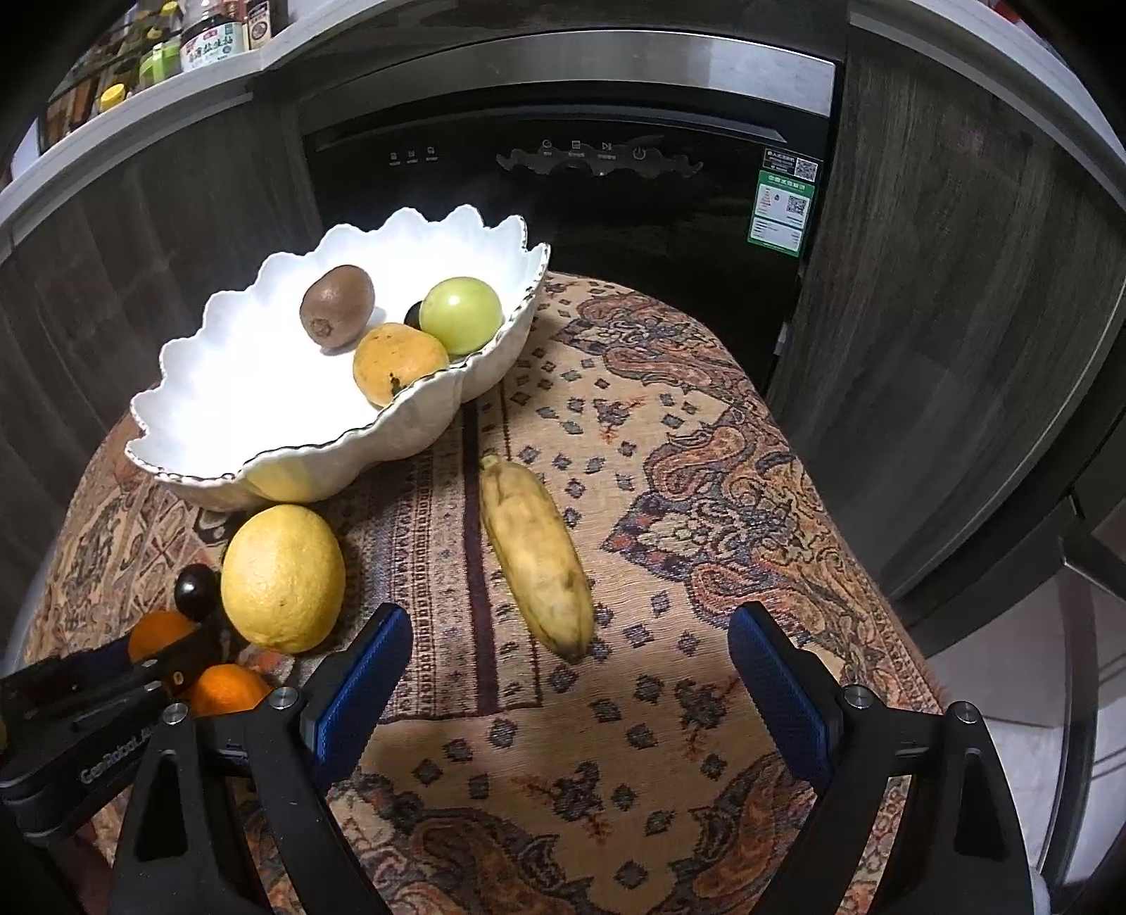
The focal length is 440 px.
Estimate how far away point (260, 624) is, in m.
0.12
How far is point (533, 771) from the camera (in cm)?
12.6
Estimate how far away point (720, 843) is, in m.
0.10
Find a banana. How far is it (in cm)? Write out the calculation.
Pixel: (539, 557)
Opposite edges: (502, 570), (572, 540)
Apparent size = sqrt((572 - 502)^2 + (570 - 540)^2) = 76 px
Physical size ≈ 2.8 cm
Depth = focal length * physical size / apparent size = 440 * 2.8 / 76 = 16.2 cm
